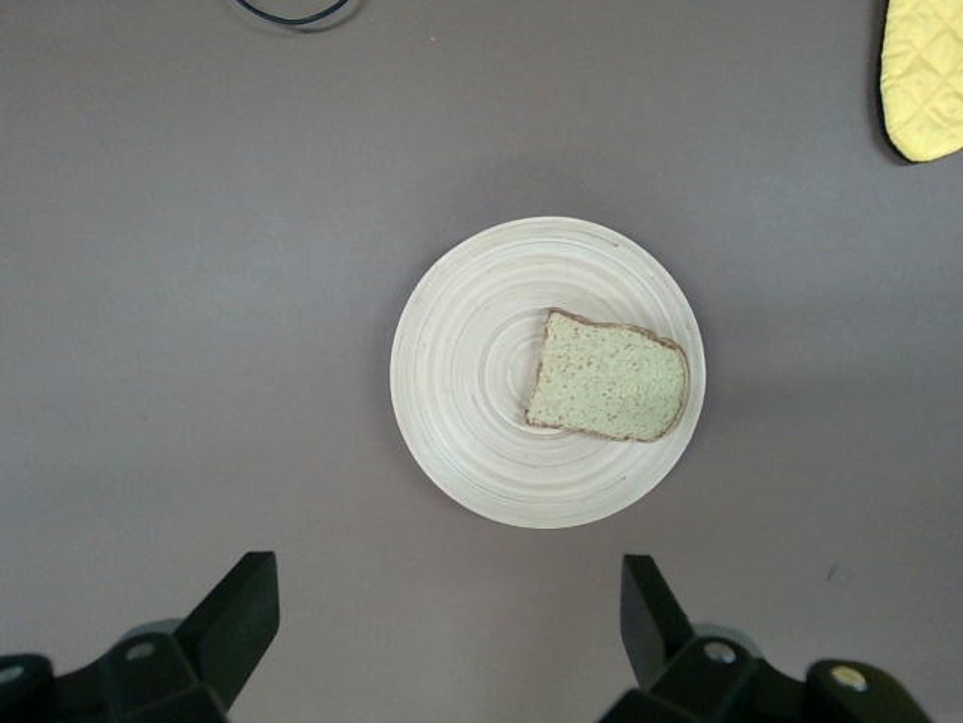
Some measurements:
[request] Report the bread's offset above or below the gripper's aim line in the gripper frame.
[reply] Up: 1.5cm.
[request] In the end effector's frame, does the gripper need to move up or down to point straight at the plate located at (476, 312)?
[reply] Up.
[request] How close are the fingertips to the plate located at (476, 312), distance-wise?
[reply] 43.2cm.
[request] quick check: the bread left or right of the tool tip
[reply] Right.
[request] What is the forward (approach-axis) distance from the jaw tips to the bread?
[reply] 40.4cm.
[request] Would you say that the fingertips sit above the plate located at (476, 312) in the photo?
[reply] No.
